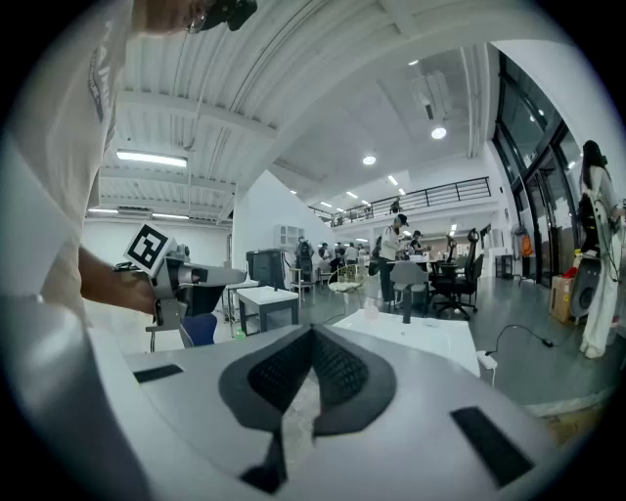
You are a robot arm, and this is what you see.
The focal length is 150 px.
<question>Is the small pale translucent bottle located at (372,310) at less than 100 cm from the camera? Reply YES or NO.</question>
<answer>YES.</answer>
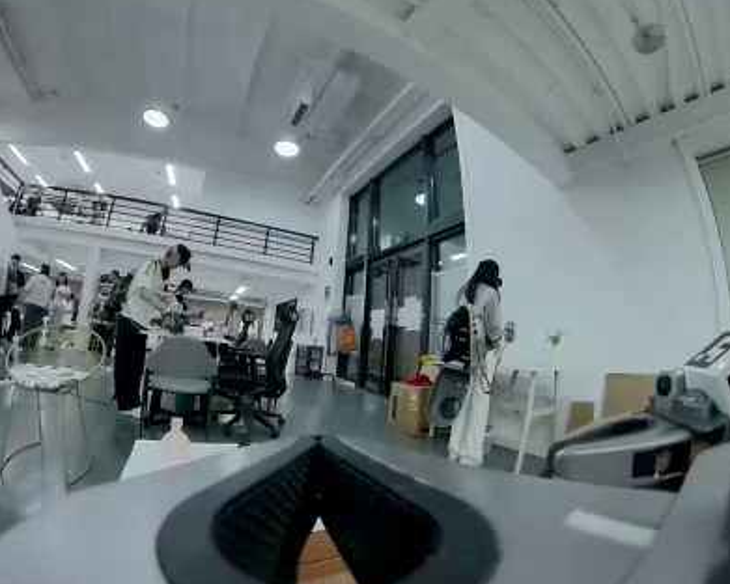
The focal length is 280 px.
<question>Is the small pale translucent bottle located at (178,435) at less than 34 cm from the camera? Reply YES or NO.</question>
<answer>NO.</answer>
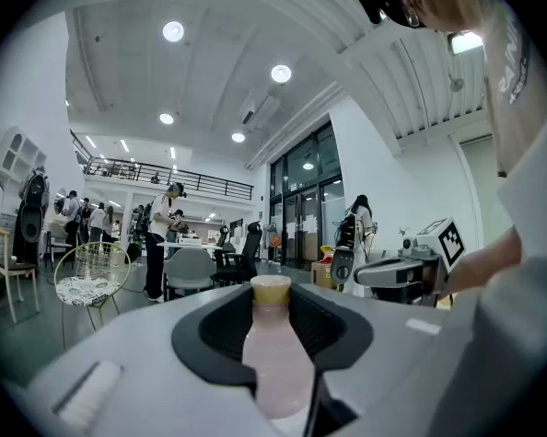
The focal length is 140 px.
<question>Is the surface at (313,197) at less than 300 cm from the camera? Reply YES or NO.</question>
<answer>NO.</answer>
